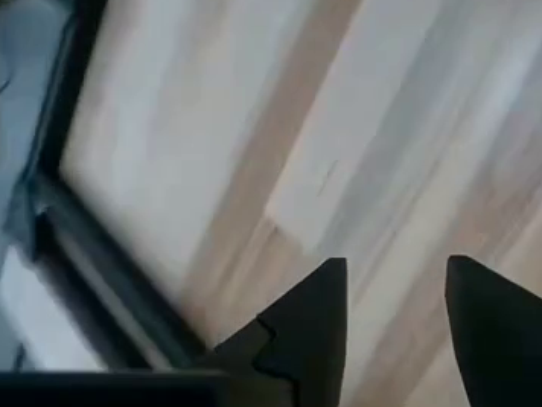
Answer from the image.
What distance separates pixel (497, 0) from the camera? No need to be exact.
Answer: About 20 centimeters.
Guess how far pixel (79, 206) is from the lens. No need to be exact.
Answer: About 45 centimeters.
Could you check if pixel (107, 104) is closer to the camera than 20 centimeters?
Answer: No.
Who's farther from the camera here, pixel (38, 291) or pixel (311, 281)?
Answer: Pixel (38, 291).
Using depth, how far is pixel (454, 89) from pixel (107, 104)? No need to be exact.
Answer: About 30 centimeters.
